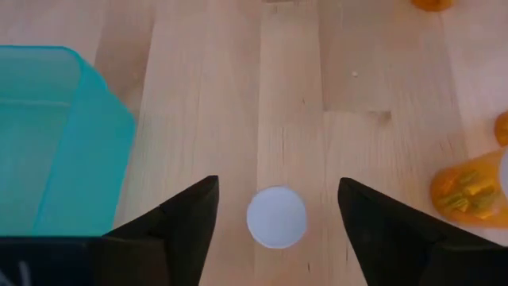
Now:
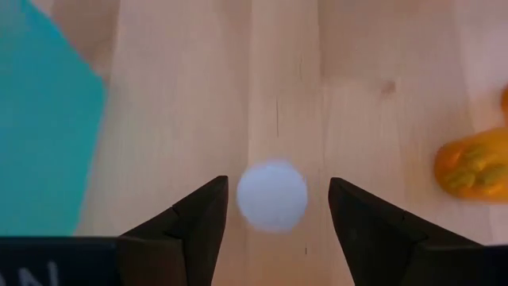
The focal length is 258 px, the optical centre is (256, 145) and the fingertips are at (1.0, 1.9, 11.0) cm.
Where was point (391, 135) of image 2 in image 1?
[388, 160]
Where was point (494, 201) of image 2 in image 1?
[488, 226]
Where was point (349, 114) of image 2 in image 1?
[348, 140]
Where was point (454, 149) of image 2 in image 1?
[449, 174]
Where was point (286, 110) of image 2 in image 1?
[291, 137]
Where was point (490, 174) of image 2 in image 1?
[484, 198]
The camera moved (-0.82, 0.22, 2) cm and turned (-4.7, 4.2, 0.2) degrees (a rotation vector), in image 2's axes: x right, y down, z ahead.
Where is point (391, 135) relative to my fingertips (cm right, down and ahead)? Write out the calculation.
Same point in image 1: (388, 160)
Lens distortion: small
Without the rotation = (388, 160) rotated by (4.7, -4.2, -0.2) degrees = (365, 138)
Shift in x = 365 - 391 = -26 px
Pixels from centre = 365 - 256 = 109 px
Depth = (focal length * move right - pixels from centre * move ahead) / shift = (258 * (-0.82) - 109 * 2) / (-26) = (-211.56 - 218) / (-26) = -429.56 / (-26) = 16.5 cm
Right of the camera = (x - centre x) * depth / focal length = (391 - 256) * 16.5 / 258 = 8.6 cm
Down from the camera = (y - centre y) * depth / focal length = (135 - 145) * 16.5 / 258 = -0.6 cm
From the fingertips = (right, down, depth) - fingertips = (8.6, -0.6, 16.5) - (1.0, 1.9, 11.0) = (7.6, -2.5, 5.5) cm
Between the fingers? no
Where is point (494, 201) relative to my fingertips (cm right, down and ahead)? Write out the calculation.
Same point in image 1: (488, 226)
Lens distortion: small
Without the rotation = (488, 226) rotated by (4.7, -4.2, -0.2) degrees = (452, 199)
Shift in x = 452 - 494 = -42 px
Pixels from centre = 452 - 256 = 196 px
Depth = (focal length * move right - pixels from centre * move ahead) / shift = (258 * (-0.82) - 196 * 2) / (-42) = (-211.56 - 392) / (-42) = -603.56 / (-42) = 14.4 cm
Right of the camera ≈ 13.5 cm
Down from the camera ≈ 3.1 cm
From the fingertips = (right, down, depth) - fingertips = (13.5, 3.1, 14.4) - (1.0, 1.9, 11.0) = (12.5, 1.2, 3.4) cm
Between the fingers? no
